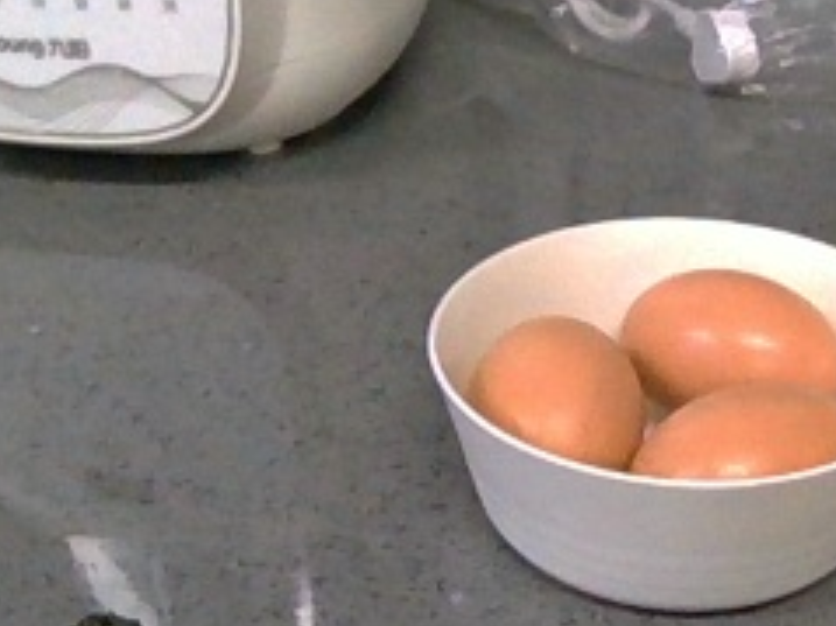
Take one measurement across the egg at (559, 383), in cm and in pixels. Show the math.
Real size: about 3.9 cm
Opposite edges: (492, 350), (642, 425)
Apparent size = sqrt((642 - 492)^2 + (425 - 350)^2) = 168 px
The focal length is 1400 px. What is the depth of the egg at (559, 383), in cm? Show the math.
Distance from the camera = focal length * real size / apparent size = 1400 * 3.9 / 168 = 32.5 cm
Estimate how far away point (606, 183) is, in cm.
51.5
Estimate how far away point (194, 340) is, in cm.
41.4
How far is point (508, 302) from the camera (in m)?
0.350
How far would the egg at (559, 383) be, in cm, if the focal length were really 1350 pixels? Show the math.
Distance from the camera = focal length * real size / apparent size = 1350 * 3.9 / 168 = 31.3 cm
